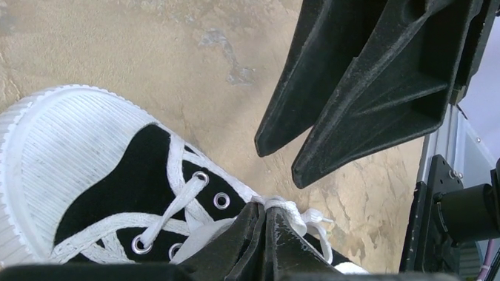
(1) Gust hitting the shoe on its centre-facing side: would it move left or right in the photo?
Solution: Left.
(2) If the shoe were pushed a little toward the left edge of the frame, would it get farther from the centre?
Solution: Yes.
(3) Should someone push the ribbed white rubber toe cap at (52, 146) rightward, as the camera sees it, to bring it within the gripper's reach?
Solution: Yes.
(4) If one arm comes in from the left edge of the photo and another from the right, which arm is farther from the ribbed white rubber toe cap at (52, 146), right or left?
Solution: Right.
